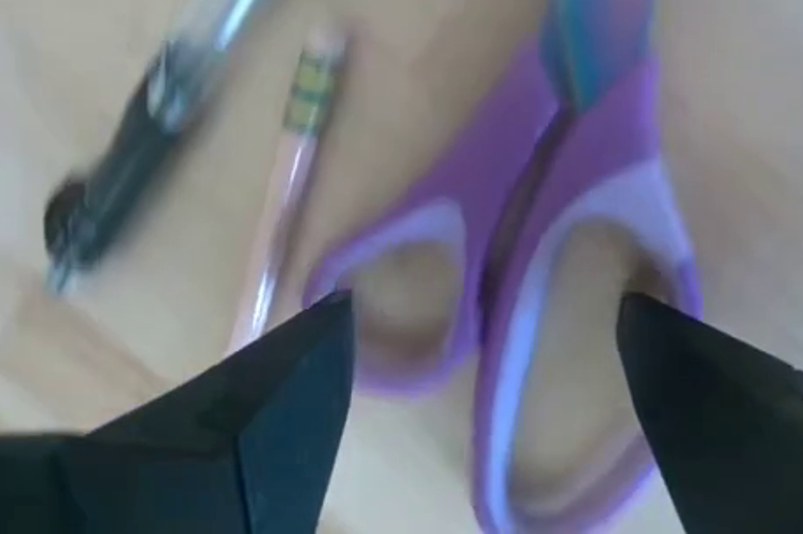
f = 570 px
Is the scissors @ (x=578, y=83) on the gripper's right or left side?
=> Confirmed: right.
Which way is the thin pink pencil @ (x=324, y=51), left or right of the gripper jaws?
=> Easy: left.
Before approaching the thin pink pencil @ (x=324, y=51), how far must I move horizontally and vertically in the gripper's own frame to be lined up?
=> Move 3.0 cm to the left and 4.8 cm up.
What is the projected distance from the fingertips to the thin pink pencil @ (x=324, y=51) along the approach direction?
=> It's 0.9 cm.
